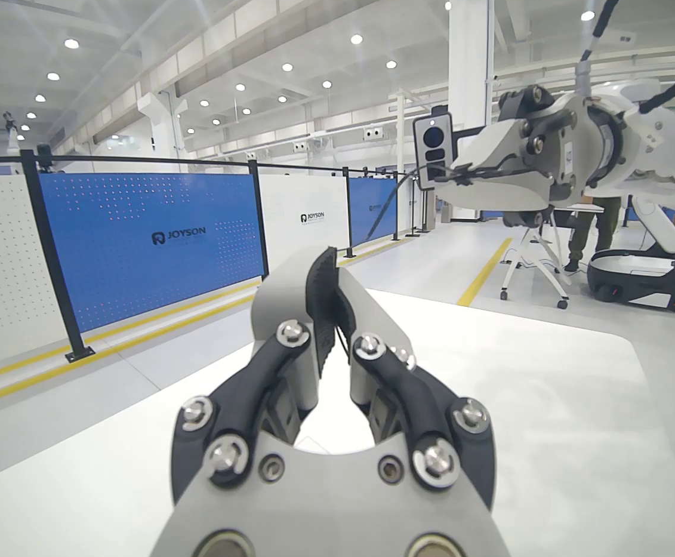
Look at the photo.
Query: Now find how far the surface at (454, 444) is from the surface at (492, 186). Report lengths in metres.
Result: 0.124 metres
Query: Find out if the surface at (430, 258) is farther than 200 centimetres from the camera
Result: yes
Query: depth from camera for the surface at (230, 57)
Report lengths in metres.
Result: 4.428 metres
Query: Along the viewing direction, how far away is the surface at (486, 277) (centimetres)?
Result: 247.1 centimetres
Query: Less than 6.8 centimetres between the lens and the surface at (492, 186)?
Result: no
